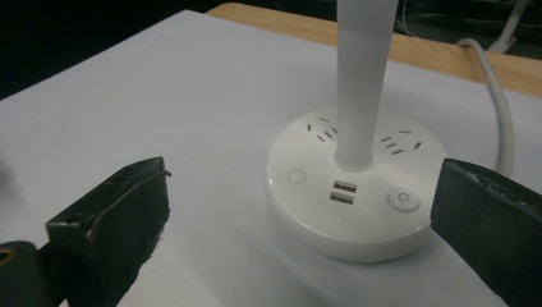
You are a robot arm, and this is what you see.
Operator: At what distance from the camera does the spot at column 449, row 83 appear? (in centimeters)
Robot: 25.8 centimeters
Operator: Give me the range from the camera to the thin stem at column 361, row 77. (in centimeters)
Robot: 12.7 centimeters
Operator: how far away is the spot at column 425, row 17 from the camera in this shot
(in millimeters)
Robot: 1717 millimeters
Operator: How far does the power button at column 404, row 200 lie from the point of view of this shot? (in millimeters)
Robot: 153 millimeters
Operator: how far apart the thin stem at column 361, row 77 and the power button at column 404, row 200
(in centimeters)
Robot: 7.4 centimeters
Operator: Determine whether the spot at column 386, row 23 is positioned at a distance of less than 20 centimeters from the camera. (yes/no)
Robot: yes
